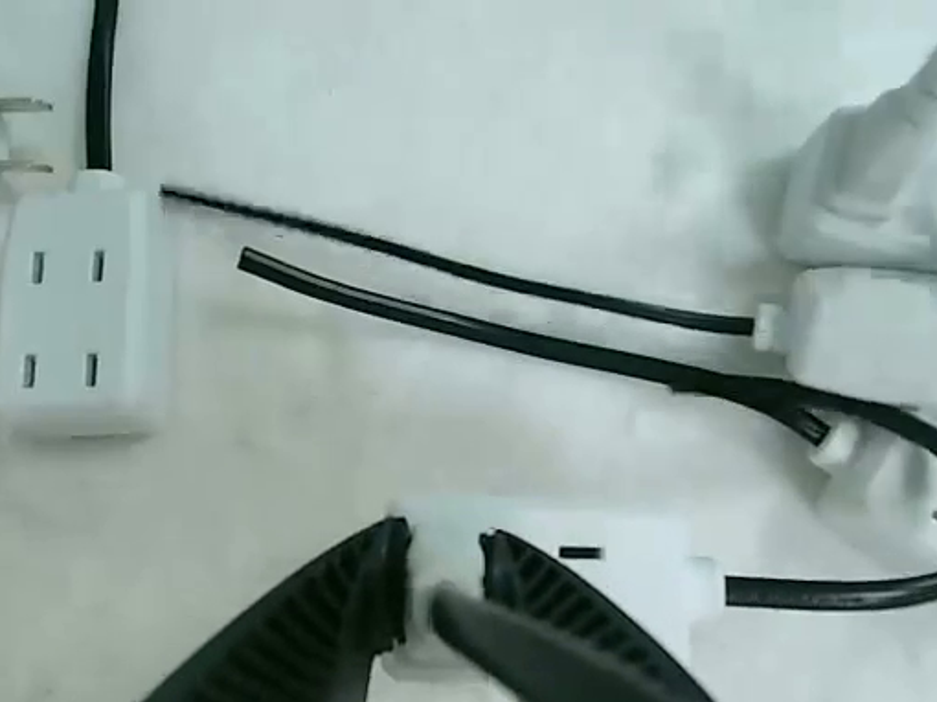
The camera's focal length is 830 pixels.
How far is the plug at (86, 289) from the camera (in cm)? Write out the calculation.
Actual span ~ 5.5 cm
Opposite edges: (78, 434), (93, 171)
Span in pixels = sqrt((93 - 78)**2 + (434 - 171)**2) = 263 px
Distance from the camera = focal length * actual span / span in pixels = 830 * 5.5 / 263 = 17.4 cm
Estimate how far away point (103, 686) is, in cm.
16.8
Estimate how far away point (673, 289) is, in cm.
18.6
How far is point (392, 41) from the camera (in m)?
0.190
